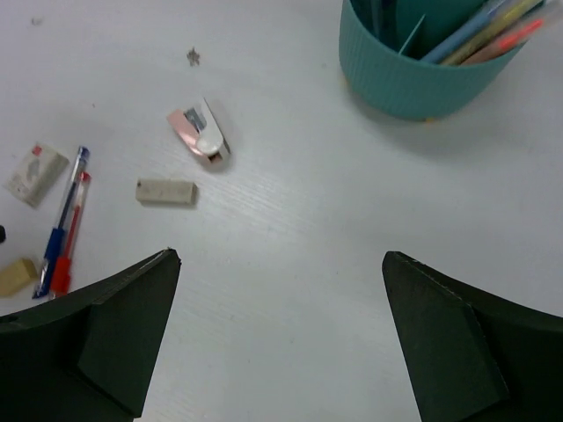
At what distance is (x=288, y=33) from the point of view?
14.63 inches

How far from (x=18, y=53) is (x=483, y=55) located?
1.536 ft

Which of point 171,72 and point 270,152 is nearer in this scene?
point 270,152

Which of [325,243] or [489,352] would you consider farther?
[325,243]

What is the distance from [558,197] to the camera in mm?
307

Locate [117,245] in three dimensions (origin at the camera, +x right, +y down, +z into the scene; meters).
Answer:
(-0.149, 0.033, 0.318)

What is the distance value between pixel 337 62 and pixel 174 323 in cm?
29.9

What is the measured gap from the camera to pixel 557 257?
293mm

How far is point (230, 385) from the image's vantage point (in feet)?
0.922

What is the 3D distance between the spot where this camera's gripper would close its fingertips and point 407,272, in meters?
0.054

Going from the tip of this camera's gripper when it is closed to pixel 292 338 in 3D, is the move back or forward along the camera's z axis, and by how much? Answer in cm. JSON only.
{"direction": "forward", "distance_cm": 13.9}

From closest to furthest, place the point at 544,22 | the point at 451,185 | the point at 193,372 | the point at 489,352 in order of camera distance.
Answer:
the point at 489,352 → the point at 544,22 → the point at 193,372 → the point at 451,185

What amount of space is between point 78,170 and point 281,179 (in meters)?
0.199

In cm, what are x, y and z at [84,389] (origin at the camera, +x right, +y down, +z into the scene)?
(-4.6, 4.2, 8.0)

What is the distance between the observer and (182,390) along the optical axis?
0.282 metres

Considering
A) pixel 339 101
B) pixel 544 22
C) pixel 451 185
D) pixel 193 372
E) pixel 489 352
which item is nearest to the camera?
pixel 489 352

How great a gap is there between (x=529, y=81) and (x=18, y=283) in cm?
51.8

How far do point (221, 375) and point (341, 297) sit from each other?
11.9 centimetres

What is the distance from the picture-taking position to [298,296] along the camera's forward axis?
0.975 ft

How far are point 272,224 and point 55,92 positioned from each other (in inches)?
10.92

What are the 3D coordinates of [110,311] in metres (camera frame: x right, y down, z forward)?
(-0.045, 0.028, 0.093)

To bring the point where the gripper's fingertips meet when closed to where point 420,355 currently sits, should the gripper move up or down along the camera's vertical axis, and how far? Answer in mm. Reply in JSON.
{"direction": "down", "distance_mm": 25}

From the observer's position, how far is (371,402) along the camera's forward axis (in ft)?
0.891

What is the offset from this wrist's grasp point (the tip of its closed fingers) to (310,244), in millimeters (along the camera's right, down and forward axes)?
(29, 10, 159)

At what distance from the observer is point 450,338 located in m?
0.089

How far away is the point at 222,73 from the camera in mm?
363
